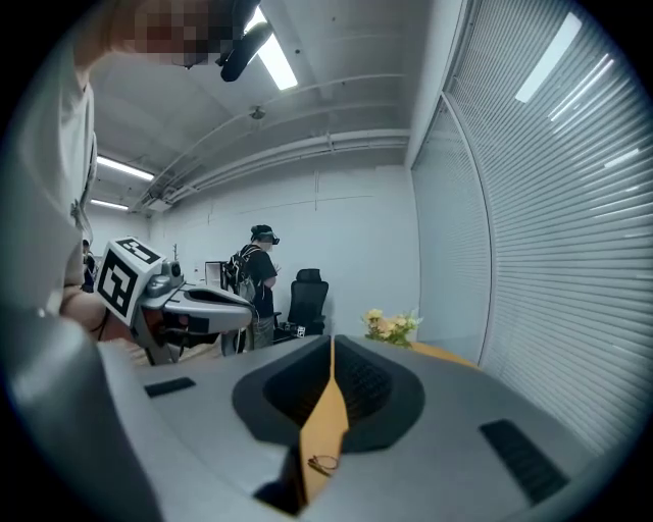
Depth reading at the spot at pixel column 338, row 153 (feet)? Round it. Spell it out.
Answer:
Eight feet.
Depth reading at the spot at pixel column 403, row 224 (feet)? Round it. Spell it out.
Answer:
Six feet.
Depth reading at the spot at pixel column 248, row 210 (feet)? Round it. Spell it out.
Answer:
Eight feet.
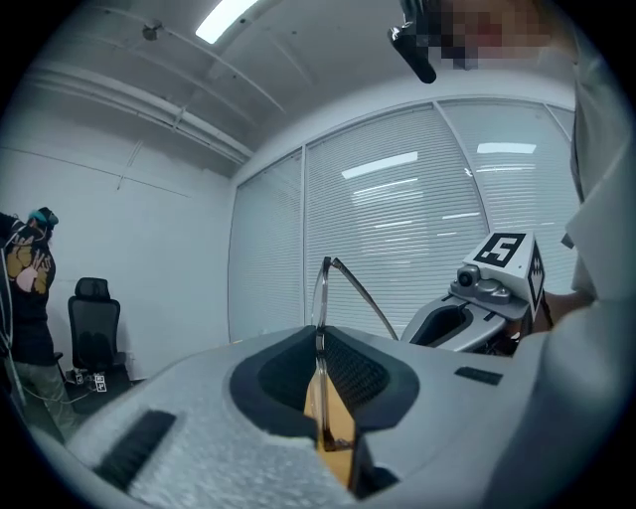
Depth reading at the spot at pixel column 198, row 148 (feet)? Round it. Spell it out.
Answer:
Five feet.
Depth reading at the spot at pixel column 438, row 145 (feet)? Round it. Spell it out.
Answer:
Two feet.
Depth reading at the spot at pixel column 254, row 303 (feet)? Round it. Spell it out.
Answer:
Four feet.
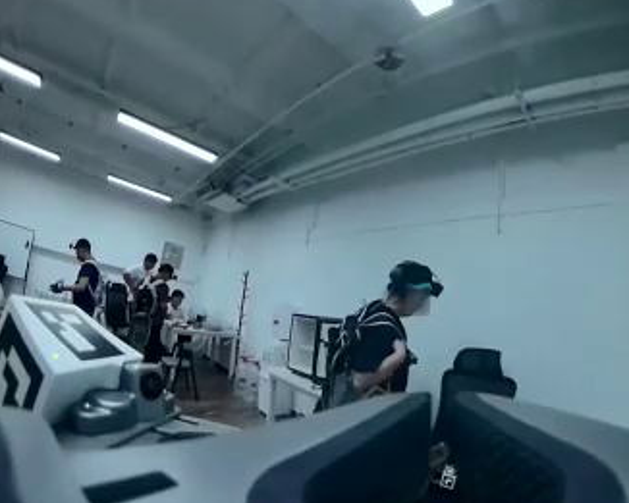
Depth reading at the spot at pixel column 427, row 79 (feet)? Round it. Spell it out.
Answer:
Eight feet.
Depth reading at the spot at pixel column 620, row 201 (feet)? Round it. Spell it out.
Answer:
Four feet.
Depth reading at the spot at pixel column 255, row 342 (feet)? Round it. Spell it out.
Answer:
Fourteen feet.
